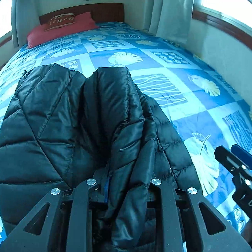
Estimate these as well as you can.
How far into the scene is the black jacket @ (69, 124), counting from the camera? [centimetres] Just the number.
14.4
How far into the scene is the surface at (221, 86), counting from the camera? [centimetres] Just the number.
34.8
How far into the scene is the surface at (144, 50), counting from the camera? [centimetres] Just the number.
46.7
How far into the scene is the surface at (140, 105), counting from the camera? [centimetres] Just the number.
12.2
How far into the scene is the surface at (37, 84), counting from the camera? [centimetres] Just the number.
14.2
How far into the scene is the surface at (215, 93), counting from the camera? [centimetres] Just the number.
31.0
